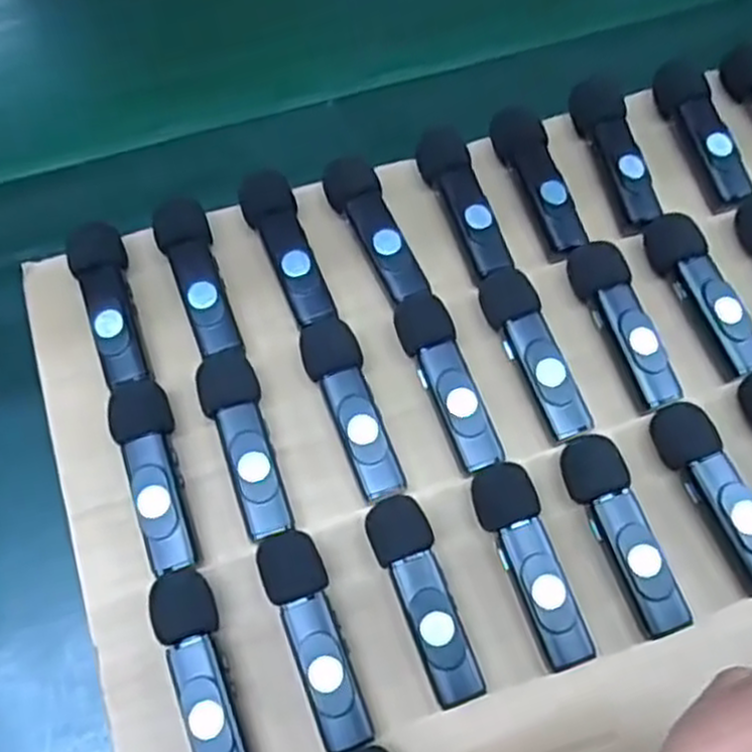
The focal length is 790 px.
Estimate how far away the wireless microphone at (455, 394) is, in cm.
27.4
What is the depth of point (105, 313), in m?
0.273
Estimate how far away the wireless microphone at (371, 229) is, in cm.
29.4
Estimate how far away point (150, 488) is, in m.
0.253
